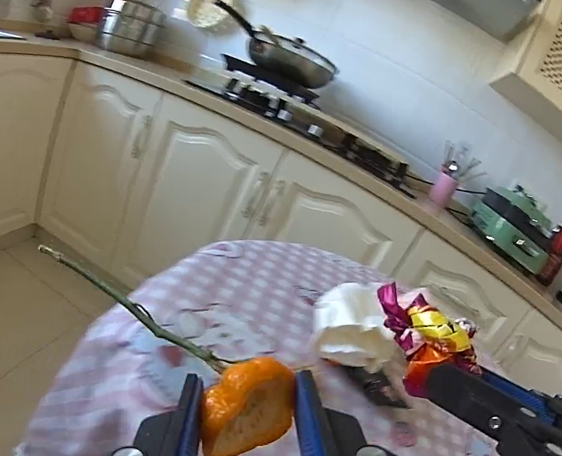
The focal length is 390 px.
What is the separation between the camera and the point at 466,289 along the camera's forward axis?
0.948 meters

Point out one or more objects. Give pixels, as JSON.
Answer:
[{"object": "long thin green stem", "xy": [158, 329]}]

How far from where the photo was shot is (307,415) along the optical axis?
0.091 m

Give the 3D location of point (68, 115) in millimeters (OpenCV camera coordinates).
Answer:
(-725, -422, 1162)

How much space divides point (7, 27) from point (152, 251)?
3.977 ft

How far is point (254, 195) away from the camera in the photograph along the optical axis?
105.3 centimetres

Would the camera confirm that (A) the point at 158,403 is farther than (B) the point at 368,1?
No

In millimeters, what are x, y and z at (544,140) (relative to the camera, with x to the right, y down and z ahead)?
(1066, -399, 1269)

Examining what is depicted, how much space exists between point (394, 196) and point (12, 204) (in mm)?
1262

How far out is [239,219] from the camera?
1082 millimetres

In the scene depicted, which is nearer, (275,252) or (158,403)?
(158,403)

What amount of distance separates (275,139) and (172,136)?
31.1cm

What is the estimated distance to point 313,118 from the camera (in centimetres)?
110.0

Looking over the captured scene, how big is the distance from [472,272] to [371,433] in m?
0.798

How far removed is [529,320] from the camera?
2.977ft

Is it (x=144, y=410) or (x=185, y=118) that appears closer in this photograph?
(x=144, y=410)

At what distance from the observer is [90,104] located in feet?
3.697

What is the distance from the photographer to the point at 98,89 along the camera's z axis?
1.105m
